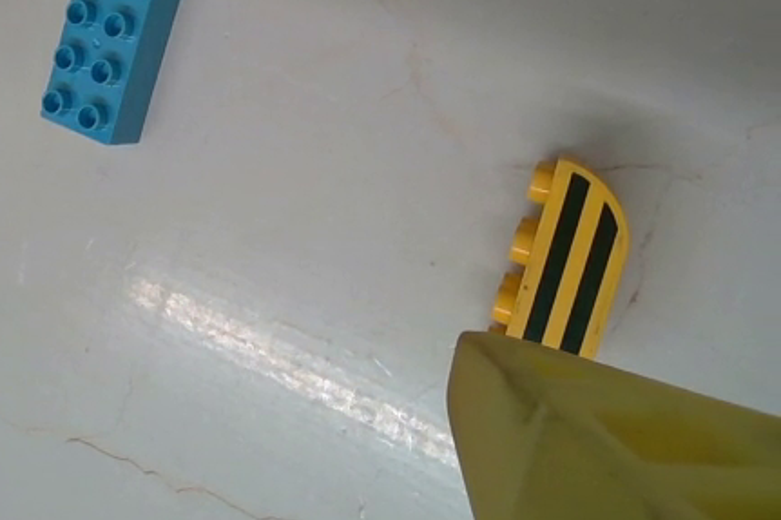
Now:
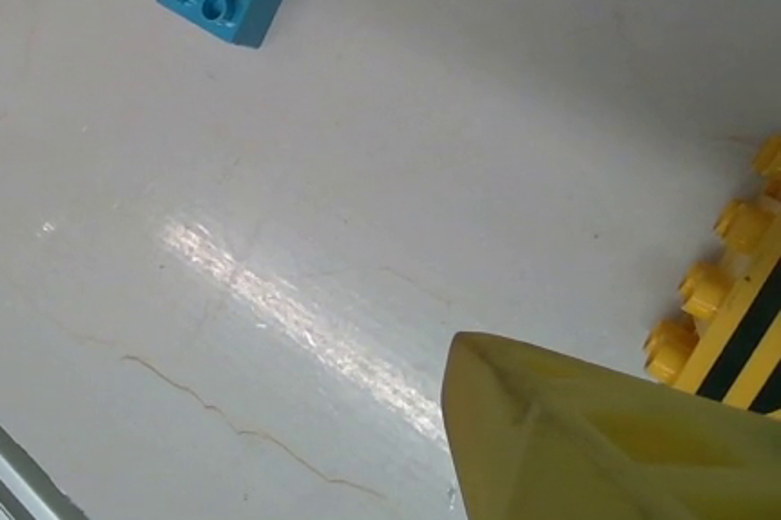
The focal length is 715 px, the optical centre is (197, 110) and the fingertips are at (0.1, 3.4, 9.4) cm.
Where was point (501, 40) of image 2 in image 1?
[331, 109]
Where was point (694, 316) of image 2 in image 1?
[499, 321]
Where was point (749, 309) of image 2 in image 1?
[530, 311]
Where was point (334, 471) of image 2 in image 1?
[263, 511]
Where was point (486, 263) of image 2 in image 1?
[352, 301]
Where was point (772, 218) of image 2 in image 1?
[537, 233]
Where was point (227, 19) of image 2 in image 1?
[102, 124]
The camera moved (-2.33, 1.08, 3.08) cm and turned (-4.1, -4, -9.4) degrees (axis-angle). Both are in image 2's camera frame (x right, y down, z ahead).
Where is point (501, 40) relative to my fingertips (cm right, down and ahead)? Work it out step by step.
Match in image 1: (331, 109)
Lens distortion: small
Corrected for the turn = (331, 109) rotated by (4.1, 4, 9.4) degrees = (386, 84)
Shift in x = 386 - 501 = -115 px
Pixels from centre = 386 - 197 = 189 px
Depth = (focal length * move right - pixels from centre * move ahead) / shift = (715 * (-2.33) - 189 * 3.08) / (-115) = (-1665.95 - 582.12) / (-115) = -2248.07 / (-115) = 19.5 cm
Right of the camera = (x - centre x) * depth / focal length = (501 - 197) * 19.5 / 715 = 8.3 cm
Down from the camera = (y - centre y) * depth / focal length = (40 - 110) * 19.5 / 715 = -1.9 cm
From the fingertips = (right, down, depth) - fingertips = (8.3, -1.9, 19.5) - (0.1, 3.4, 9.4) = (8.2, -5.3, 10.1) cm
Would the fingertips close on that exact spot? no
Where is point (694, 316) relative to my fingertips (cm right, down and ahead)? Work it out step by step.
Match in image 1: (499, 321)
Lens distortion: small
Corrected for the turn = (499, 321) rotated by (4.1, 4, 9.4) degrees = (517, 323)
Shift in x = 517 - 694 = -177 px
Pixels from centre = 517 - 197 = 320 px
Depth = (focal length * move right - pixels from centre * move ahead) / shift = (715 * (-2.33) - 320 * 3.08) / (-177) = (-1665.95 - 985.6) / (-177) = -2651.55 / (-177) = 15.0 cm
Right of the camera ~ 10.6 cm
Down from the camera ~ 4.4 cm
From the fingertips = (right, down, depth) - fingertips = (10.6, 4.4, 15.0) - (0.1, 3.4, 9.4) = (10.5, 1.0, 5.6) cm
Would the fingertips close on that exact spot? no
